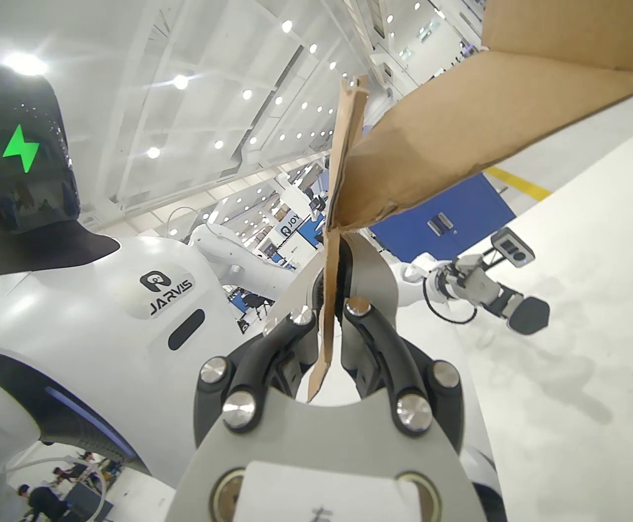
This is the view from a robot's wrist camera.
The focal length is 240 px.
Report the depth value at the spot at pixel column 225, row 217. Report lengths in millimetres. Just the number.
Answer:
5806
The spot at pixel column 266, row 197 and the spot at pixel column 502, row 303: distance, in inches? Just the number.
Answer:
246.1
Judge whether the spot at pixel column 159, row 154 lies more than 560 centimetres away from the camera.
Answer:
No.
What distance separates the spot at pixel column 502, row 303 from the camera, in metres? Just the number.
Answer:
0.356
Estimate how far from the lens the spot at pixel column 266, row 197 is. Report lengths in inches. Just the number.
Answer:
242.3
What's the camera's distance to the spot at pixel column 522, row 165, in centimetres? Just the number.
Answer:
220.0
